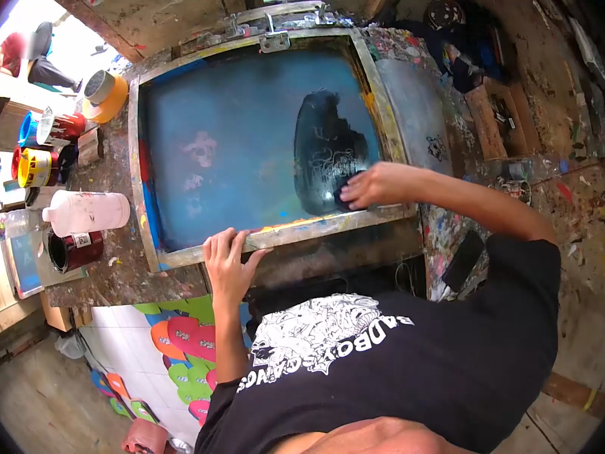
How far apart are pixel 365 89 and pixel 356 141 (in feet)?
0.41

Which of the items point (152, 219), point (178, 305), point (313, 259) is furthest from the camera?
point (178, 305)

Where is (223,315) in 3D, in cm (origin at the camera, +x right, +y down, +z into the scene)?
(-14.3, 16.1, 38.6)

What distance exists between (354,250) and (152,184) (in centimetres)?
46.1

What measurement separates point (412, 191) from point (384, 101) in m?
0.21

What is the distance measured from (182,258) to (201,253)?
0.05m

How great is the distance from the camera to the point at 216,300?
0.39m

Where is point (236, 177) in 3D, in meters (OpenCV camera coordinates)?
(-0.129, -0.096, 0.434)

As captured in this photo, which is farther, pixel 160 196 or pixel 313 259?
pixel 313 259

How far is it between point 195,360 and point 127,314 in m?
0.50

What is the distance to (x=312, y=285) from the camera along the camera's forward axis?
57.1cm

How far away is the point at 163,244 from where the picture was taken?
43.3cm

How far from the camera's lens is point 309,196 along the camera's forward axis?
0.45m

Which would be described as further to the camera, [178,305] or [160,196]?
[178,305]

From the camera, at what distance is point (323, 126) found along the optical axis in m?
0.44

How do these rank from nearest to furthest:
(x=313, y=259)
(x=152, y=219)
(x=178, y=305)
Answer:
(x=152, y=219) → (x=313, y=259) → (x=178, y=305)

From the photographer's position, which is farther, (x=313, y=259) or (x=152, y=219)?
(x=313, y=259)

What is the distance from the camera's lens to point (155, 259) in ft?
1.30

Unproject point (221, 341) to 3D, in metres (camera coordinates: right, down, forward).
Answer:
(-0.154, 0.218, 0.385)

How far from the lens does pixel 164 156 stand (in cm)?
41.3

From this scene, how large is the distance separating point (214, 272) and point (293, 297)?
9.95 inches

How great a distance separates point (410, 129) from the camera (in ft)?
1.51

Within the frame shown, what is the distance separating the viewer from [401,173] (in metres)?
0.34
